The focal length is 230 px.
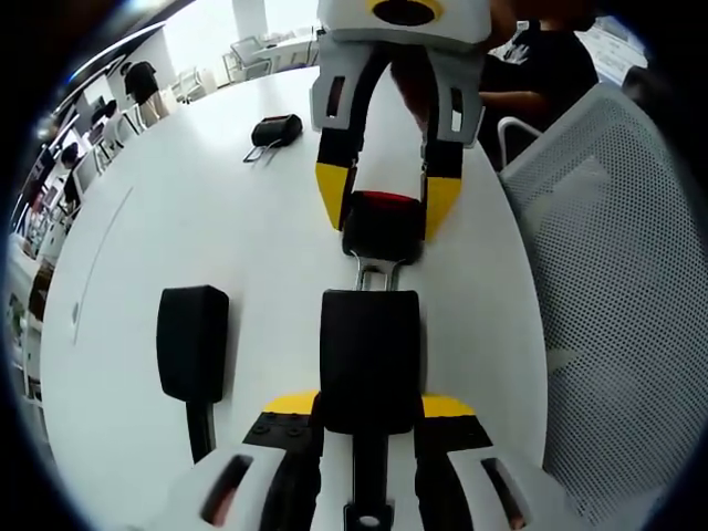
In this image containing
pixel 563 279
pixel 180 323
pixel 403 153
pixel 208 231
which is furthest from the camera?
pixel 403 153

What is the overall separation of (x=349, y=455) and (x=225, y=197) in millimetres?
231

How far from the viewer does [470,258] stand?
0.513 feet

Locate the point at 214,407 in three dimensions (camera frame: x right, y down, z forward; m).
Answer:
(-0.098, 0.081, 0.112)

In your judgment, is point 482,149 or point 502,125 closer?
point 482,149

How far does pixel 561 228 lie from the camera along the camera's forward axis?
0.143m

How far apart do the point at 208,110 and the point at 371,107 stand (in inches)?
15.17

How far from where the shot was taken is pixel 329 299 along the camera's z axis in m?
0.118

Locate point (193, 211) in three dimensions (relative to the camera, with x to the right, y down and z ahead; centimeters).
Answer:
(-17.2, -7.0, 18.0)

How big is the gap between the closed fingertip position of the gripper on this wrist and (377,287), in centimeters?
6.4

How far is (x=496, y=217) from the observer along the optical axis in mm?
173

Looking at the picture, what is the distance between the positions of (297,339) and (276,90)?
1.540 ft

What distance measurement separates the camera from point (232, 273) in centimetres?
15.1

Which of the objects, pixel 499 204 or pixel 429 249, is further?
pixel 499 204

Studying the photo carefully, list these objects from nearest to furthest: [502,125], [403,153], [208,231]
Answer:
[208,231]
[403,153]
[502,125]

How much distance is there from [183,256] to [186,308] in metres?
0.081

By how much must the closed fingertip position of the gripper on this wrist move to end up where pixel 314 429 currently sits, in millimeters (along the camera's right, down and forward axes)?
(-22, -4, -42)

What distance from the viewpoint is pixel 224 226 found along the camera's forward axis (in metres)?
0.170

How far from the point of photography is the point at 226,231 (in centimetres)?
16.7

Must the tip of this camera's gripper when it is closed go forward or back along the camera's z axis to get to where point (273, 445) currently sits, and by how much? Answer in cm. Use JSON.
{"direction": "back", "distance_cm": 5.8}

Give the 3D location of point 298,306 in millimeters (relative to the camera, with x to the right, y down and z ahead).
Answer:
(-42, 16, 142)

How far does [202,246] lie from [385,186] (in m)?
0.163

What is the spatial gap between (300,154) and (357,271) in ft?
0.488

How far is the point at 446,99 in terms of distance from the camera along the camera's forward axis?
9.5 cm

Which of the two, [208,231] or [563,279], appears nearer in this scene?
[563,279]

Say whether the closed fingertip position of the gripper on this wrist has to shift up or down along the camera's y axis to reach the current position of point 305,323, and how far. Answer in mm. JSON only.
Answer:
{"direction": "up", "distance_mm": 33}

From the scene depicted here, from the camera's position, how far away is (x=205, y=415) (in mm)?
107
